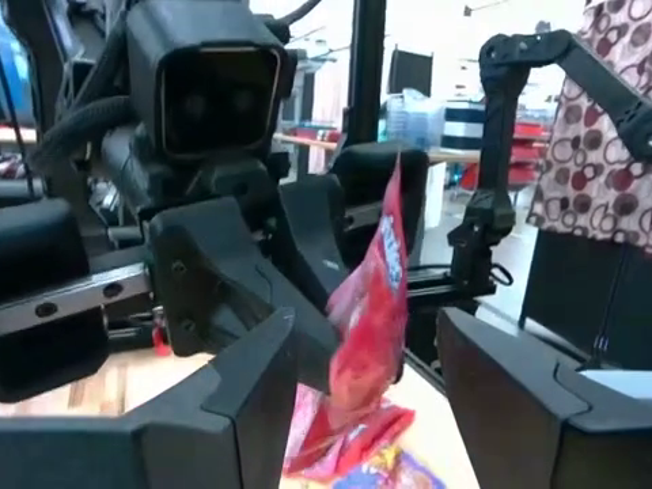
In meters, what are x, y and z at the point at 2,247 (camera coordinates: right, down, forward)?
(-0.091, 0.001, 0.123)

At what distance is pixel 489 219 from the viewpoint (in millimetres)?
682

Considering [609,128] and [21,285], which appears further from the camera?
[609,128]

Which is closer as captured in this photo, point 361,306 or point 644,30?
point 361,306

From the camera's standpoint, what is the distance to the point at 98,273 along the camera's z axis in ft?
0.490

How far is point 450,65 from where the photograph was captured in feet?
12.985

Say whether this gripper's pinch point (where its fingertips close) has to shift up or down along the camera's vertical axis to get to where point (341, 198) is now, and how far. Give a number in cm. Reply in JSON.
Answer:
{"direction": "up", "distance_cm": 3.8}

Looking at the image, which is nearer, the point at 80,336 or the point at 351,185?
the point at 80,336

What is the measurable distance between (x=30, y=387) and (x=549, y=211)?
2602 mm

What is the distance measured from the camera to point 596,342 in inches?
81.99

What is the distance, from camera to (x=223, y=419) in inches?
2.26

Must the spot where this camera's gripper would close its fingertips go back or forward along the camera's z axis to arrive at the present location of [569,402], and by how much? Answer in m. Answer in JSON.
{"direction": "back", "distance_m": 0.048}

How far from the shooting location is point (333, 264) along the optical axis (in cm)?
14.6

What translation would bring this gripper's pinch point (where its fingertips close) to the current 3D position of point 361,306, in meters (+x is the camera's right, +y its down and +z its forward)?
(-0.002, -0.004, 0.004)

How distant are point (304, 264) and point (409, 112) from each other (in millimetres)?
2116

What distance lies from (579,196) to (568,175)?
0.421ft

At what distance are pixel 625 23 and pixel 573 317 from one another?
4.581 feet

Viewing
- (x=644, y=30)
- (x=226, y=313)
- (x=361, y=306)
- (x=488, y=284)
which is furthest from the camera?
(x=644, y=30)

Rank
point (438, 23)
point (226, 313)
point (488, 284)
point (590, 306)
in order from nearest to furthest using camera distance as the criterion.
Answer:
1. point (226, 313)
2. point (488, 284)
3. point (590, 306)
4. point (438, 23)

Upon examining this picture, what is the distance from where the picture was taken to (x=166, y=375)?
1.571ft

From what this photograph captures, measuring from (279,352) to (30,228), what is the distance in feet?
0.306

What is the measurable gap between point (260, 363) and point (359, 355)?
0.042 m

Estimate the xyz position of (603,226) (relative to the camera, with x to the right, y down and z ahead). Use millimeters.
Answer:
(1312, -87, 2055)

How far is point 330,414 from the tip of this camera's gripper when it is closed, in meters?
0.034

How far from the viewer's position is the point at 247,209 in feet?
0.546

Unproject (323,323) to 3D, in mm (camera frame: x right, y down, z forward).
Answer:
(-1, 23, 125)

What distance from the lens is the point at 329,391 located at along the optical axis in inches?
4.71
